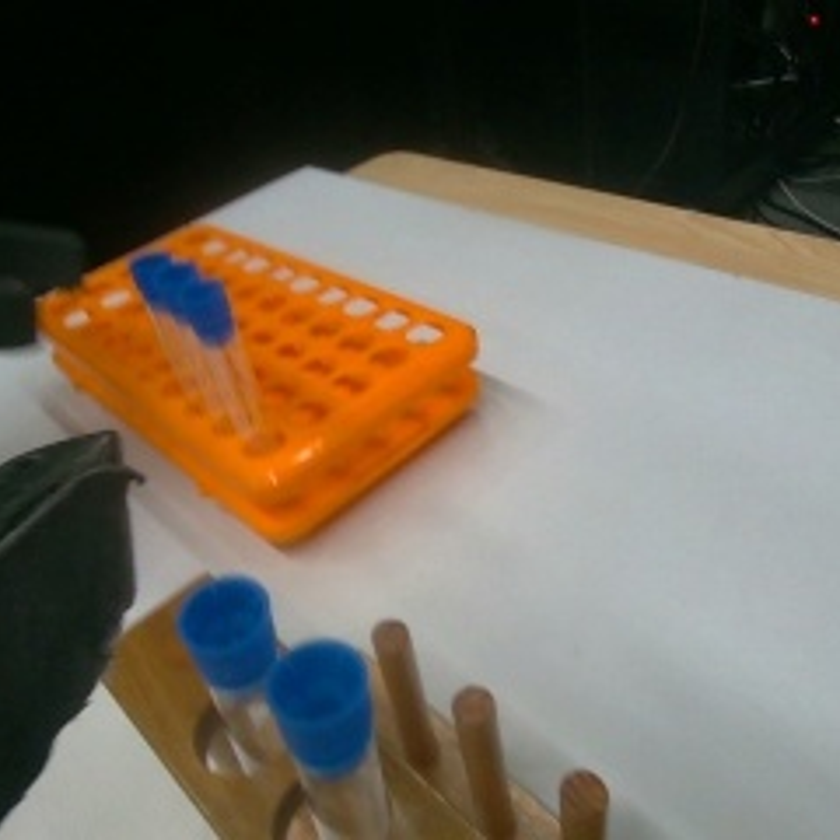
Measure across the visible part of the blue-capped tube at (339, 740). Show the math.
Real size ≈ 1.3 cm
Endpoints: (291, 749), (374, 734)
Size in the image = √((374 - 291)² + (749 - 734)²) = 84 px
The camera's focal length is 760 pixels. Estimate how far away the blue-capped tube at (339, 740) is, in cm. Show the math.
Depth = focal length · real size / size in the image = 760 · 1.3 / 84 = 11.8 cm
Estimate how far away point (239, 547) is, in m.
0.321
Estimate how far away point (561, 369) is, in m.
0.379
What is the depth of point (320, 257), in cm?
52.3
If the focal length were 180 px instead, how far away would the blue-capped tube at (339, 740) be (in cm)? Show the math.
Depth = focal length · real size / size in the image = 180 · 1.3 / 84 = 2.8 cm
